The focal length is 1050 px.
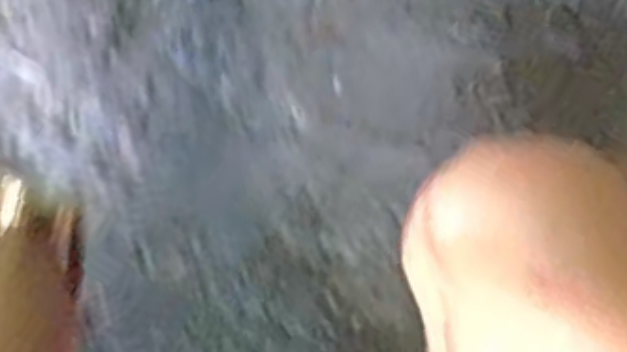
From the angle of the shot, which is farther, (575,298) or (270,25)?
(270,25)

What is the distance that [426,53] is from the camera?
1114 millimetres

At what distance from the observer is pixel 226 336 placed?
0.944 metres

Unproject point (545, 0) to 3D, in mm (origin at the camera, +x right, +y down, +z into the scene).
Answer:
(259, -195, 1155)

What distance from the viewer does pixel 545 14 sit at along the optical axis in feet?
3.753

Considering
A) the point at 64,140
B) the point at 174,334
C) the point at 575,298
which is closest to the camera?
the point at 575,298

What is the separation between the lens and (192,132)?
3.497 feet

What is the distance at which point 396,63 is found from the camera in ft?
3.649

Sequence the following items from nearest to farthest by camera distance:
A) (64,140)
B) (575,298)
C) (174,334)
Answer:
(575,298), (174,334), (64,140)

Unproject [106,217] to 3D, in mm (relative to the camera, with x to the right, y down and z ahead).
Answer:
(-196, 39, 1011)

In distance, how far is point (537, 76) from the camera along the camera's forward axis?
110.3cm

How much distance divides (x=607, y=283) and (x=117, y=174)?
0.672m

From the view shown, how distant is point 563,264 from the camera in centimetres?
44.7

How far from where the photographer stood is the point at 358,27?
1.140 metres

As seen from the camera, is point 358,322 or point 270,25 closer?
point 358,322

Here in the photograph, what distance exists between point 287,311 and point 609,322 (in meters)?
0.541

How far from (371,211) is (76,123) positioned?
320mm

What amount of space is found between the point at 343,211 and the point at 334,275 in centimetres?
7.3

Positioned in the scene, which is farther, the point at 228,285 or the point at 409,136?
the point at 409,136

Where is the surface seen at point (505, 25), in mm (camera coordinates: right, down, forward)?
(210, -164, 1133)

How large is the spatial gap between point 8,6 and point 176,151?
29.3 cm

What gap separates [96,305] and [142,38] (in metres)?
0.314

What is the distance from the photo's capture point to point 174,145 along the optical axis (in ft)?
3.465
